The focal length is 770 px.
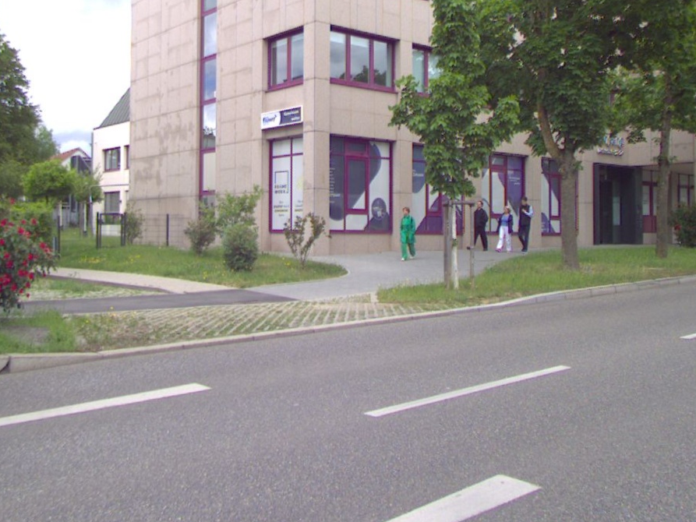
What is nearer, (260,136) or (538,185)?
(260,136)

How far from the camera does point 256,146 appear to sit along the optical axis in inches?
1005

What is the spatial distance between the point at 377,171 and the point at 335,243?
294cm

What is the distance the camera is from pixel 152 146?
30650 mm

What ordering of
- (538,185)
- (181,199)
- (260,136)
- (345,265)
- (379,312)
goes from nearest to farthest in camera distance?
(379,312)
(345,265)
(260,136)
(181,199)
(538,185)

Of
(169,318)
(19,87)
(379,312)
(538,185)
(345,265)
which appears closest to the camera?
(169,318)

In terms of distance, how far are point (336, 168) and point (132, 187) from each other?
11.5 metres

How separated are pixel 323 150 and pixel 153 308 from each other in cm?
1224

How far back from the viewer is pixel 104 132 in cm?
5798

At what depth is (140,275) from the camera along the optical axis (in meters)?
18.7

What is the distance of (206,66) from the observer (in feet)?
95.9

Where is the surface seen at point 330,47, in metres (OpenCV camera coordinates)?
(-0.65, -7.33, 27.48)

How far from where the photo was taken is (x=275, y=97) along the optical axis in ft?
82.0

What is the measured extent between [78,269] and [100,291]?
671 centimetres

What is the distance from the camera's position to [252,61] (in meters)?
25.6

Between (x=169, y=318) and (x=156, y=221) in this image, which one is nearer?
(x=169, y=318)

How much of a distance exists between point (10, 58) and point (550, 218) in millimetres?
40528

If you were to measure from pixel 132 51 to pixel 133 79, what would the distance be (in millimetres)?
1133

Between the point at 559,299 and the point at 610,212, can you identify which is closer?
the point at 559,299

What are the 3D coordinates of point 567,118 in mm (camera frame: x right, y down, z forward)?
(4985, -3194, 18545)

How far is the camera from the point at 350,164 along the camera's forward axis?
81.6ft

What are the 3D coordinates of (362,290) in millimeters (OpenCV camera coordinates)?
(241, 575, 15729)

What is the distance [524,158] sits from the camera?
31334 mm
